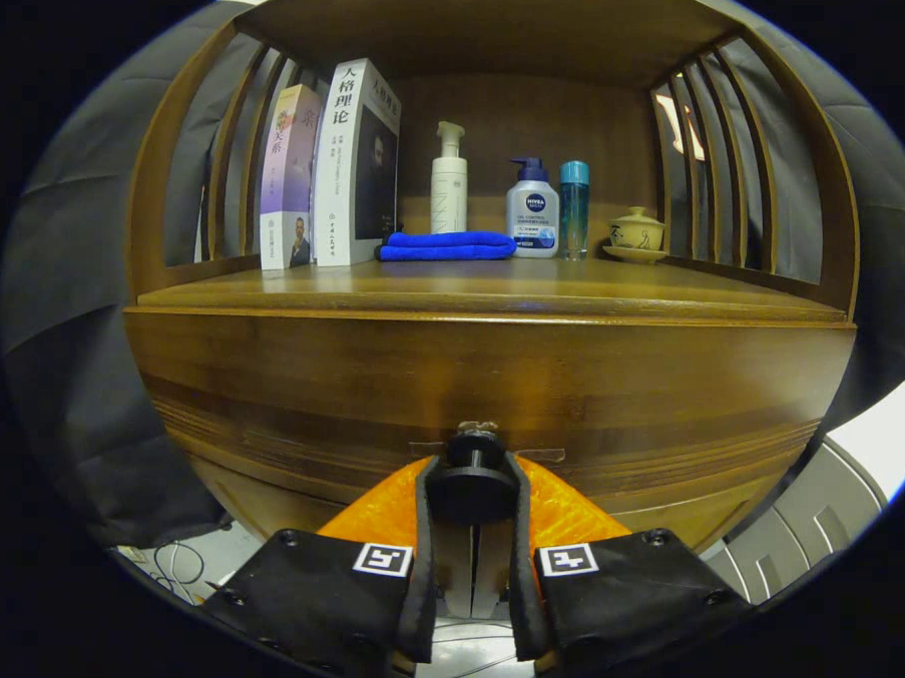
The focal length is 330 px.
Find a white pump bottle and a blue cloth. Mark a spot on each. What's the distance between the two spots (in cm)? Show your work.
White pump bottle: pixel (446, 165), depth ≈ 32.9 cm
Blue cloth: pixel (451, 245), depth ≈ 31.2 cm
Gap across the image ≈ 12.1 cm
Depth gap = 32.9 − 31.2 = 1.7 cm
Total distance = √(gap across the image² + depth gap²) = √(12.1² + 1.7²) = 12.2 cm
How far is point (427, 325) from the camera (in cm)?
13.8
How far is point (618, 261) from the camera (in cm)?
37.7
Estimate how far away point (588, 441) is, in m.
0.148
